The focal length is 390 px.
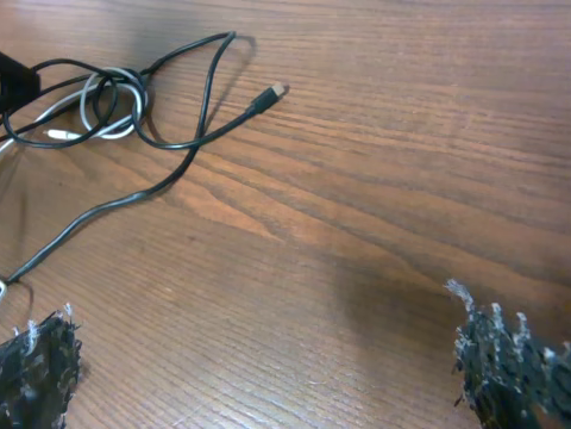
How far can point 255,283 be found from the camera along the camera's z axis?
22.6 cm

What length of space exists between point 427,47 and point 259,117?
0.123m

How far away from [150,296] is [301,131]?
0.483 ft

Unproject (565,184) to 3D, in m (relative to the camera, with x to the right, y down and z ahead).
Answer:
(0.141, -0.015, 0.204)

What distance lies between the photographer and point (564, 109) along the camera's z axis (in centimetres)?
22.1

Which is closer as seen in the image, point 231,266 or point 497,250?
point 497,250

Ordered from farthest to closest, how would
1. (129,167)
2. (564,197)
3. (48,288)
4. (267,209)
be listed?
(129,167) → (48,288) → (267,209) → (564,197)

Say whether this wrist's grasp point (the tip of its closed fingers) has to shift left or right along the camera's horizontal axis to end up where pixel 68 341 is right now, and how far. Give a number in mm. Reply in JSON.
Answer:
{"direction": "left", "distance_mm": 44}

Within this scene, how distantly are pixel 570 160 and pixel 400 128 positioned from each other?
0.088 m

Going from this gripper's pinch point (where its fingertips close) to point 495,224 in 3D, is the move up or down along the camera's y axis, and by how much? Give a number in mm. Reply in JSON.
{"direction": "up", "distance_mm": 29}

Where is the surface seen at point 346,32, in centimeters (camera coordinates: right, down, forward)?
(4.6, -13.7, 29.3)

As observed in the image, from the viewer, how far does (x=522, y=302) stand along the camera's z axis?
0.609 ft

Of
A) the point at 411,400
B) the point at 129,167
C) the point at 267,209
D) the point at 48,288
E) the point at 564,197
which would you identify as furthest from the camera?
the point at 129,167

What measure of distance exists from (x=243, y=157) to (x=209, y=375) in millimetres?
141

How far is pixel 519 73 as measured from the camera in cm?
23.9

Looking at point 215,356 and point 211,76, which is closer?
point 215,356

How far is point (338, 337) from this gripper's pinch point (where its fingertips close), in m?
0.114

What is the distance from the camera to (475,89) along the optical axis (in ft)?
0.793

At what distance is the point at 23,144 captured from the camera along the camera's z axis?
35.0cm

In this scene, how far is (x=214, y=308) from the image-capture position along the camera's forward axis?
0.225 metres

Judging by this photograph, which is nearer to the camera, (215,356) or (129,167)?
(215,356)

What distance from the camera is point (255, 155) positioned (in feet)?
0.874

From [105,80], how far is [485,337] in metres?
0.367

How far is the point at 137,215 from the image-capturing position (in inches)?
10.72

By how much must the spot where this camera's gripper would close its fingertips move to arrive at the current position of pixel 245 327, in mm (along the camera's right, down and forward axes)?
(-15, 29, 121)

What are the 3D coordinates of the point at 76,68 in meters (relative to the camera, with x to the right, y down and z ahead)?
(-0.216, -0.151, 0.381)
